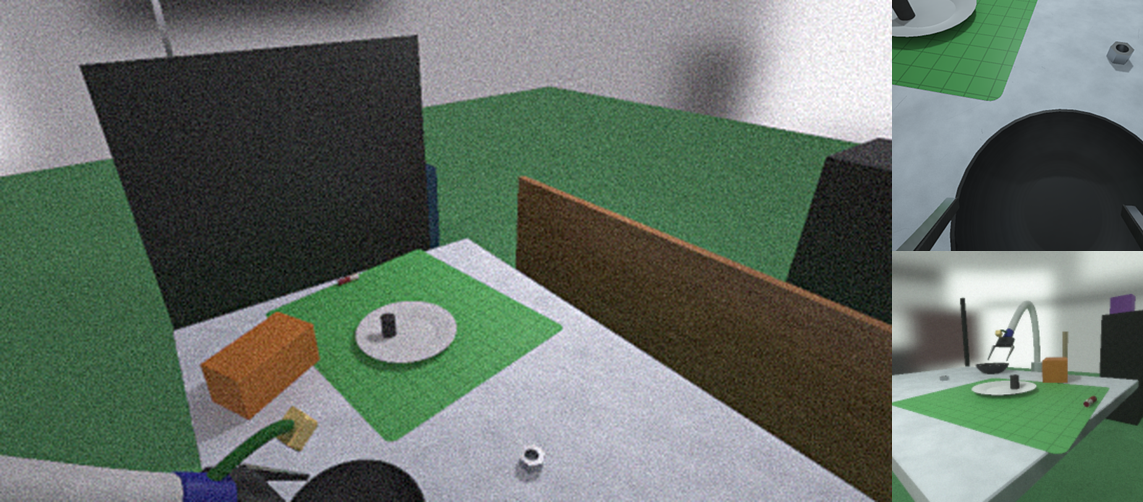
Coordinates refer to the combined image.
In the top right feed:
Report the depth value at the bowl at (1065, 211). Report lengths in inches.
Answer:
Close to 6.3 in.
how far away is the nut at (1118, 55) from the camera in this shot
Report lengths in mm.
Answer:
It's about 256 mm away.
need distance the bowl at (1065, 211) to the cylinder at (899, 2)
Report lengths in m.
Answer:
0.401 m or so.
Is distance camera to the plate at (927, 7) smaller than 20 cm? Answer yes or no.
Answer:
no
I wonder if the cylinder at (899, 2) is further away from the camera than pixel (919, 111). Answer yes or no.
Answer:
yes
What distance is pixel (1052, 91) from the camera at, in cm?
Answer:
It's 24.4 cm away.
